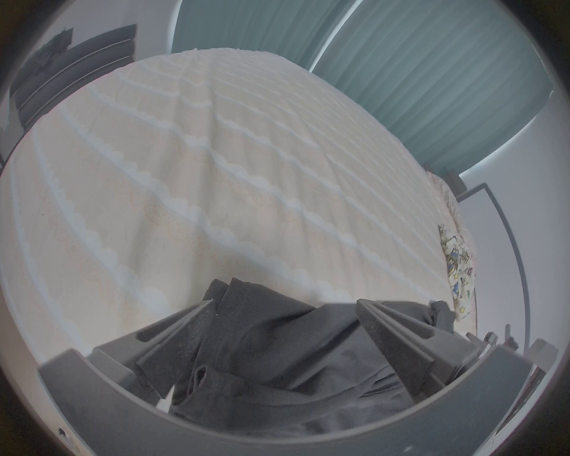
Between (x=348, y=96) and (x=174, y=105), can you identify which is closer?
(x=174, y=105)

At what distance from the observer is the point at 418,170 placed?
2.433ft

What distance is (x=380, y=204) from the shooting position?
0.934 ft

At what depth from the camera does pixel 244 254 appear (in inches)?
5.32

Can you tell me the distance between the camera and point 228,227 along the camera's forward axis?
0.455ft

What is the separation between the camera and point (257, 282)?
0.424 feet

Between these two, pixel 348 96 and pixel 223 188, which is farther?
pixel 348 96

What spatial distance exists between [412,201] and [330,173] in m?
0.38

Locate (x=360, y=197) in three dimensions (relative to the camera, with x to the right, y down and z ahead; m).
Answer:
(0.135, -0.054, 0.256)

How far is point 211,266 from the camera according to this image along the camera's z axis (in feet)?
0.39

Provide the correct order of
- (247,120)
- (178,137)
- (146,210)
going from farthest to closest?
(247,120)
(178,137)
(146,210)

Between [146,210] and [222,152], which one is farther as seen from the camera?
[222,152]

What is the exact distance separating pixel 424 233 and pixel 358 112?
67.7cm

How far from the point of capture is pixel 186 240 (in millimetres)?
117

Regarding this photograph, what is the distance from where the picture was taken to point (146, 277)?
0.301 feet

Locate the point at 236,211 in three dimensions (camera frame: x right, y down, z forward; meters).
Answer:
(-0.047, -0.017, 0.148)

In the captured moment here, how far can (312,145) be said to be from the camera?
25.9 centimetres

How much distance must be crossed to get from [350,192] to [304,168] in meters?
0.09

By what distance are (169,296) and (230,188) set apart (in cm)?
11.7

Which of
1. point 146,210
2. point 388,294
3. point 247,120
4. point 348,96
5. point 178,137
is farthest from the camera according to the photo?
point 348,96

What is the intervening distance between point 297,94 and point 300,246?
46.1 centimetres

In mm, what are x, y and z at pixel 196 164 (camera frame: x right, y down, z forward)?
(-95, -70, 146)

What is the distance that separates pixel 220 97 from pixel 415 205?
1.991ft
